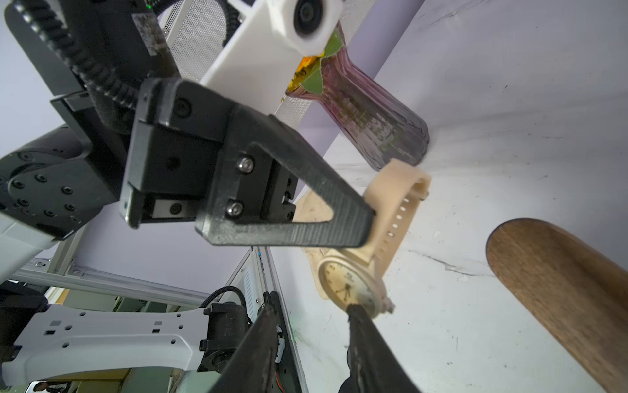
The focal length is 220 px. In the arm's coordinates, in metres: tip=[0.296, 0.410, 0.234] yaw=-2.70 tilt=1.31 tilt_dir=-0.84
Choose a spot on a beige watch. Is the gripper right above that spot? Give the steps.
Beige watch: at (346, 288)
Spot straight below the gripper: (483, 363)
Error right in the picture ≈ 0.017 m (measured in the arm's xy plane; from this camera angle, the point appears left of the landing spot)
Error up in the picture ≈ 0.008 m
Picture right, in the arm's axes = (cos(yaw), sin(yaw)) = (cos(-2.70), sin(-2.70)) = (-0.904, -0.427)
Picture up, in the arm's axes = (-sin(yaw), cos(yaw)) = (0.427, -0.904)
Move = error right × picture right + error up × picture up = 0.017 × (-0.904, -0.427) + 0.008 × (0.427, -0.904) = (-0.012, -0.014) m
New position = tip + move = (0.296, 0.410) + (-0.012, -0.014) = (0.284, 0.396) m
Distance to move = √((-0.012)² + (-0.014)²) = 0.018 m
Lined up (within 0.02 m)? 0.018 < 0.02, so yes
